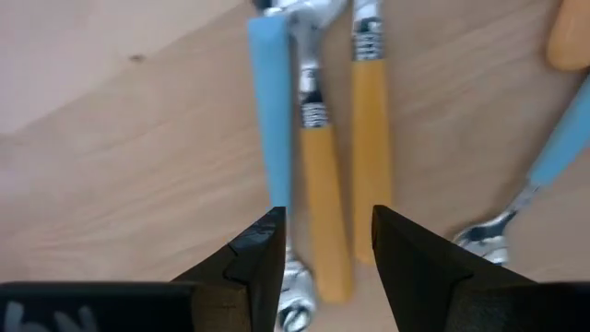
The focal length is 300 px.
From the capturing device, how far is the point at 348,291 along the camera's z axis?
0.153m

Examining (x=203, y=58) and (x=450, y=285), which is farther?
(x=203, y=58)

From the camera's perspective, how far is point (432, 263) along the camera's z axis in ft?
0.209

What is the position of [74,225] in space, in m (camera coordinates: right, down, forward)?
(-0.127, 0.032, 0.168)

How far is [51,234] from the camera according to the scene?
0.566ft

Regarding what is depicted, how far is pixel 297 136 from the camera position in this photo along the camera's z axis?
0.133m

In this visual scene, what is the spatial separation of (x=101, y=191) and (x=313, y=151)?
116 millimetres

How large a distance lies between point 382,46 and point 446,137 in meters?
0.047

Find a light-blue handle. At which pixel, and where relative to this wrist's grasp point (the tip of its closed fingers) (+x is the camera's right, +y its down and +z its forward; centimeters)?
(270, 110), offset (-2.1, -4.3, 1.5)

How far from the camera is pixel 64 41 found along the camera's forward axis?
13.2 centimetres

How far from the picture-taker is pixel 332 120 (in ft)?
0.419

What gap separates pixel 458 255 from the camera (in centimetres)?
6.6

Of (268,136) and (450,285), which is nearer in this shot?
(450,285)

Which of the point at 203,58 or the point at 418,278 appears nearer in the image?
the point at 418,278

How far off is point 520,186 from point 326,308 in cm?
11.3

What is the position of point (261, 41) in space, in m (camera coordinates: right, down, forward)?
(-0.014, -0.049, 0.115)

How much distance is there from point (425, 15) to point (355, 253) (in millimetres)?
107

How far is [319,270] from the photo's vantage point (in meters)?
0.152
